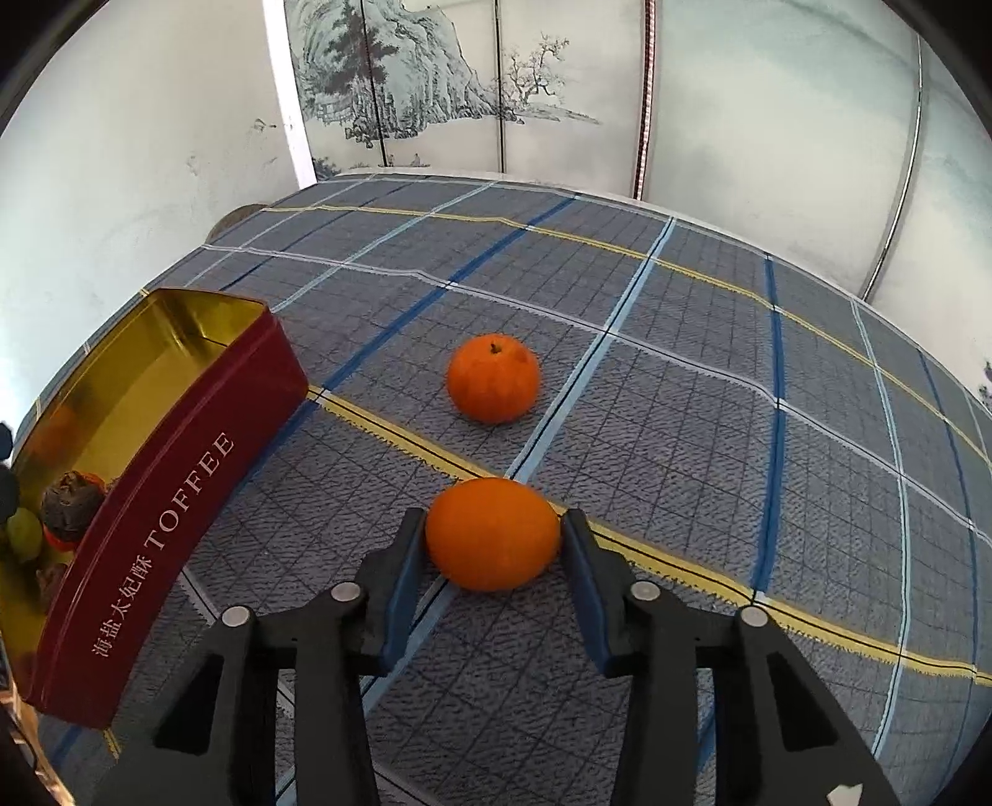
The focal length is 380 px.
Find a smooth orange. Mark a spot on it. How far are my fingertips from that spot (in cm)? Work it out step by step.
Where the fingertips would meet: pixel (494, 525), depth ~ 12.9 cm
Smooth orange: pixel (494, 532), depth ~ 9.7 cm
Ahead = object depth - fingertip depth = 9.7 - 12.9 = -3.2 cm
Right of the fingertips ~ 0.0 cm
Down from the fingertips ~ -0.7 cm
Total distance = sqrt(ahead**2 + right**2 + down**2) = sqrt((-3.2)**2 + 0.0**2 + (-0.7)**2) = 3.3 cm
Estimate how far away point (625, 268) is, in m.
0.238
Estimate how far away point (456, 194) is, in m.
0.356
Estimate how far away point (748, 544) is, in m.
0.114
